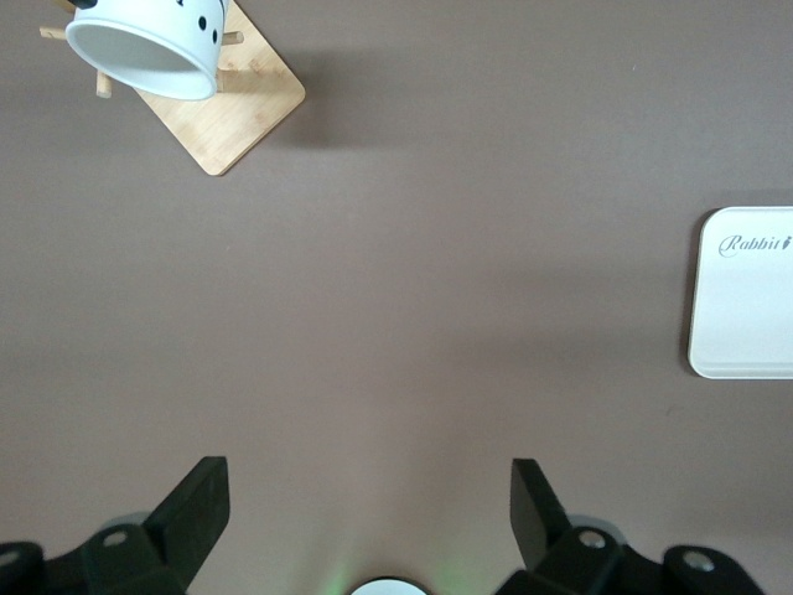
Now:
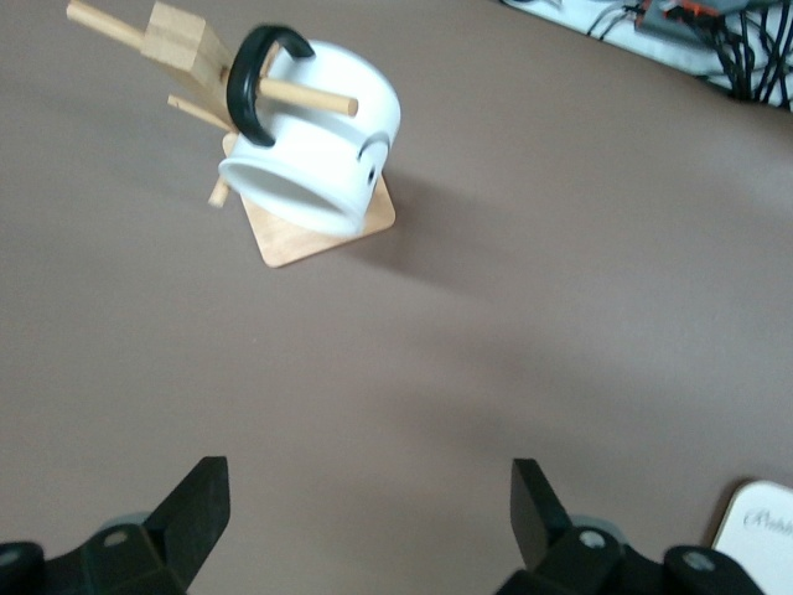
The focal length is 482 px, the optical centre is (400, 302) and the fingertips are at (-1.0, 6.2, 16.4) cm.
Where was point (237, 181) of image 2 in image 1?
[105, 65]
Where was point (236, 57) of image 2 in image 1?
out of view
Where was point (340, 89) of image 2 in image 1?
out of view
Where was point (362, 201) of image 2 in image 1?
[205, 49]
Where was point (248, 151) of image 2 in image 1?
[81, 15]
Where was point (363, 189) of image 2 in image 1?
[198, 34]
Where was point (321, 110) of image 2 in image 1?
out of view
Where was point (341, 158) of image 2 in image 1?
[162, 4]
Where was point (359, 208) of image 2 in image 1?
[207, 57]
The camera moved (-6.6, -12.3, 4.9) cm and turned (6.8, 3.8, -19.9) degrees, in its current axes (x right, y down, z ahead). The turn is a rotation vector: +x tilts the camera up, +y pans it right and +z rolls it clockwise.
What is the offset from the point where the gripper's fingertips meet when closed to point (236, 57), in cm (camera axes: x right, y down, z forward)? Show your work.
Match in image 1: out of view, so can't triangulate
Depth by eye: about 23.3 cm
Right of the camera: about -8.0 cm
Down from the camera: about -12.0 cm
From the fingertips = (right, down, depth) - fingertips = (-8.0, -12.0, 23.3) - (-1.0, 6.2, 16.4) = (-7.0, -18.2, 6.9) cm
Is that point where the fingertips would close? no
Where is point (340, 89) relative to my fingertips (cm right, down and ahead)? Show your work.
Match in image 1: out of view, so can't triangulate
Depth by eye: about 27.2 cm
Right of the camera = (x - centre x) * depth / focal length = (340 - 400) * 27.2 / 482 = -3.4 cm
Down from the camera = (y - centre y) * depth / focal length = (89 - 302) * 27.2 / 482 = -12.0 cm
From the fingertips = (right, down, depth) - fingertips = (-3.4, -12.0, 27.2) - (-1.0, 6.2, 16.4) = (-2.4, -18.2, 10.8) cm
Is that point where the fingertips would close? no
